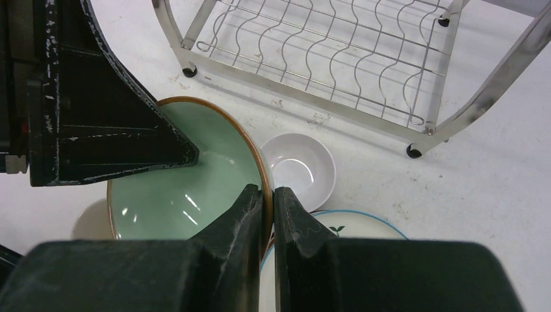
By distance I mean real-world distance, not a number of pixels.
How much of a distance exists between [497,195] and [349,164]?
22.5cm

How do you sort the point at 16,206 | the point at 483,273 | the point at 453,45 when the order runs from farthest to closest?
the point at 453,45
the point at 16,206
the point at 483,273

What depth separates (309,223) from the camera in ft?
0.30

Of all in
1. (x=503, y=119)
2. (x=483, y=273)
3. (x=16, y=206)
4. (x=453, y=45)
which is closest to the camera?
(x=483, y=273)

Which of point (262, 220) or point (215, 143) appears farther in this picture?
point (215, 143)

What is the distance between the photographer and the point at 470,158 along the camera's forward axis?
1.416 feet

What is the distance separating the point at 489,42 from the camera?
493 mm

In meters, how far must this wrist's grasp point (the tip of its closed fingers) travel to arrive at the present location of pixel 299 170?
0.27

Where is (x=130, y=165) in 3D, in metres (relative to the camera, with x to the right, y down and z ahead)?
(-0.080, 0.006, 0.157)

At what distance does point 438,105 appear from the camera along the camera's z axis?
1.496ft

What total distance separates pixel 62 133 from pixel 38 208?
1.209 ft

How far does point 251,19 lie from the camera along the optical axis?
0.50 metres

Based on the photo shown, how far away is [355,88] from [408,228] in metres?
0.23

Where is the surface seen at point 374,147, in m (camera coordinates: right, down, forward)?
(0.156, -0.013, 0.434)

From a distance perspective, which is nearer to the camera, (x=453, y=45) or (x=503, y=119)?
(x=503, y=119)

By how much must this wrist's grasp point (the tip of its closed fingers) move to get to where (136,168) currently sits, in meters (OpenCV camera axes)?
(-0.075, -0.011, 0.011)

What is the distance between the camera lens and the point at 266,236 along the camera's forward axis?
0.13m

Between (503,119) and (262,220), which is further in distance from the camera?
(503,119)

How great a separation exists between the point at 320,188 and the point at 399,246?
1.164 feet

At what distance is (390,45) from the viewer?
0.49 meters

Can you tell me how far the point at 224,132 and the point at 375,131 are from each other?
0.34 m

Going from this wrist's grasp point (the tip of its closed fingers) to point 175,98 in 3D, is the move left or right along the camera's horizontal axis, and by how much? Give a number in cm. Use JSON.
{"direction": "left", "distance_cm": 5.2}

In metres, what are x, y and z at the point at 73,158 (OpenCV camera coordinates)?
(-0.098, 0.001, 0.137)

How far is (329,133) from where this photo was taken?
439mm

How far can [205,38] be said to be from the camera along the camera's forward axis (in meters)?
0.48

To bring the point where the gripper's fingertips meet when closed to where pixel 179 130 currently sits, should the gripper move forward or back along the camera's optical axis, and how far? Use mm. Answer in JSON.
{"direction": "forward", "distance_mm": 20}

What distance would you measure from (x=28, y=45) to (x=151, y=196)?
4.18 inches
